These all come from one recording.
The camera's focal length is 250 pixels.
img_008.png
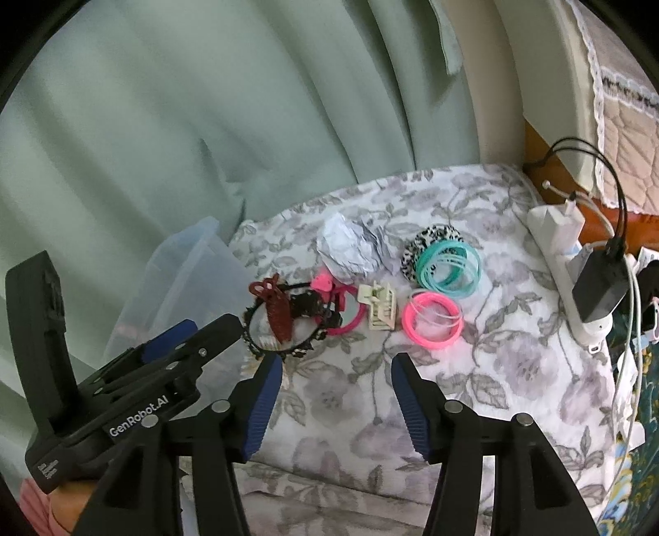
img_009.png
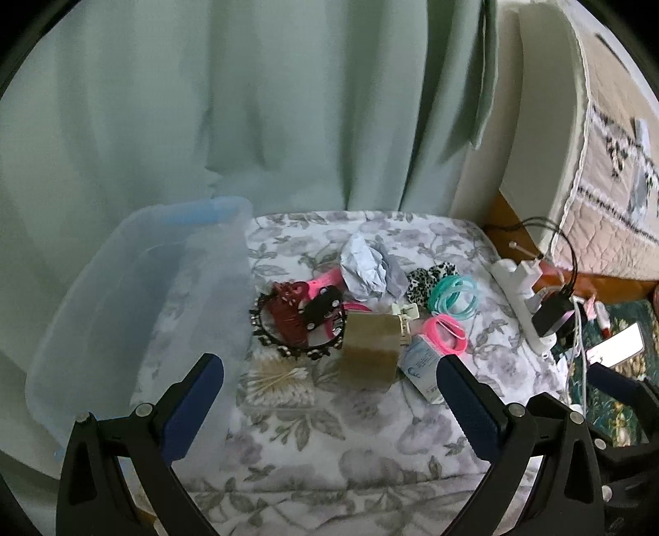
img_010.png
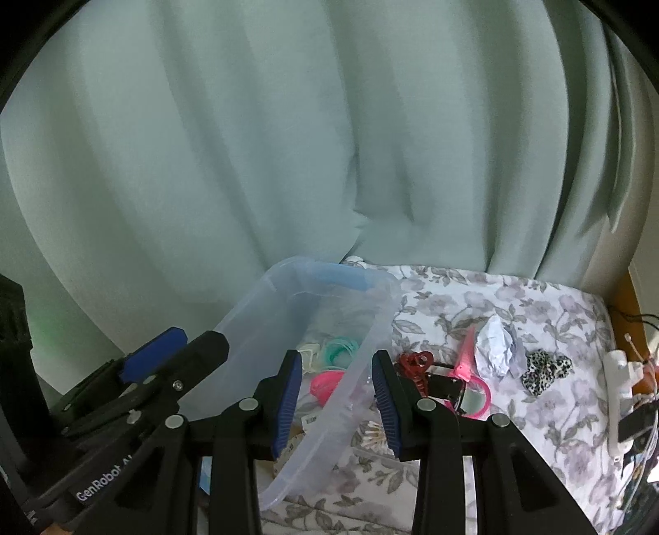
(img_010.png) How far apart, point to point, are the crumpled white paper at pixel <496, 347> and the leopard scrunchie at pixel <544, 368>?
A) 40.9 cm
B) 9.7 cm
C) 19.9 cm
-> B)
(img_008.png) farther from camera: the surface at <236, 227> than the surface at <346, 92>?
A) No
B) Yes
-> B)
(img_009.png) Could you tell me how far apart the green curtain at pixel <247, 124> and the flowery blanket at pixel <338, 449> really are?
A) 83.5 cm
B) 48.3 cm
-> B)
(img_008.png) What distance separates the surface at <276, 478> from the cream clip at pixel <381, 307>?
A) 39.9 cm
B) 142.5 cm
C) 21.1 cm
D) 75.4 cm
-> C)
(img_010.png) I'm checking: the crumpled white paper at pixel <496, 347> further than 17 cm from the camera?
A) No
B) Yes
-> B)
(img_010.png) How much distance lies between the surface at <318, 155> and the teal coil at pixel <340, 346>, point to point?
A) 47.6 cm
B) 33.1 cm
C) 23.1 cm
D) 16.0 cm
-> B)
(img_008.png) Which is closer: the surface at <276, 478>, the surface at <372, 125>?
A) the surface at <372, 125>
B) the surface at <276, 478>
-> B)
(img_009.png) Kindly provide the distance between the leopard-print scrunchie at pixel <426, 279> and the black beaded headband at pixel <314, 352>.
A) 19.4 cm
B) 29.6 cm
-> A)
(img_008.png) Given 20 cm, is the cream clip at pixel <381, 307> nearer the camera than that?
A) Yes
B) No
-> B)
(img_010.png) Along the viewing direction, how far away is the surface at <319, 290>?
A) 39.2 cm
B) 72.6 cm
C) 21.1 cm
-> A)
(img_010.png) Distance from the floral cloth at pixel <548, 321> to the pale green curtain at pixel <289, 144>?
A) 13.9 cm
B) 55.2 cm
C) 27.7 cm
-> B)
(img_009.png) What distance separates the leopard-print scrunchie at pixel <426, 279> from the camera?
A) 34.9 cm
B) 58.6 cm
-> A)
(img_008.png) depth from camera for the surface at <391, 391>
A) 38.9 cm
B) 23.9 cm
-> B)
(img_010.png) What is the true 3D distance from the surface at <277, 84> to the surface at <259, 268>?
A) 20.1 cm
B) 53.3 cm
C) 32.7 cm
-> C)
